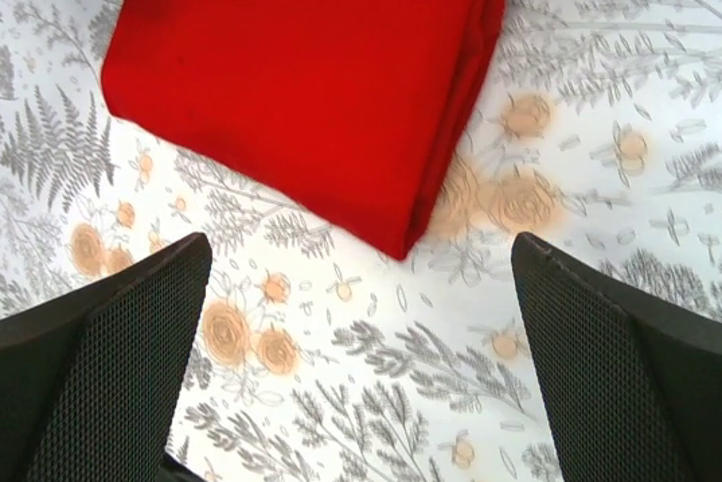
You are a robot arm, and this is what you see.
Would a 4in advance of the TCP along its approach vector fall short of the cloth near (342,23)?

Yes.

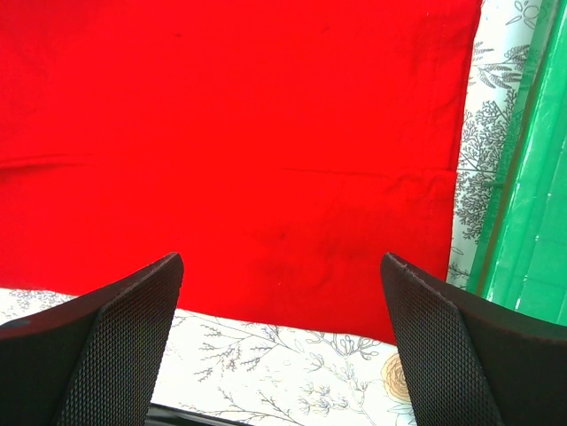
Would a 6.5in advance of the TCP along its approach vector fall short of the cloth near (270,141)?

No.

